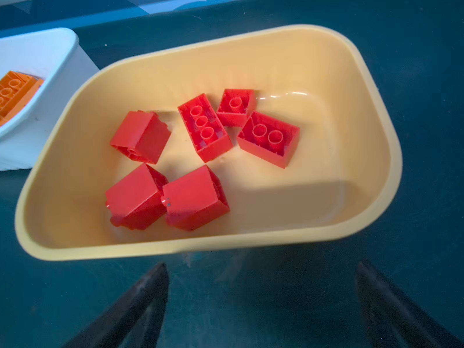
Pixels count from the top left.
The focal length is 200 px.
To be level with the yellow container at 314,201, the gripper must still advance 0.08m.
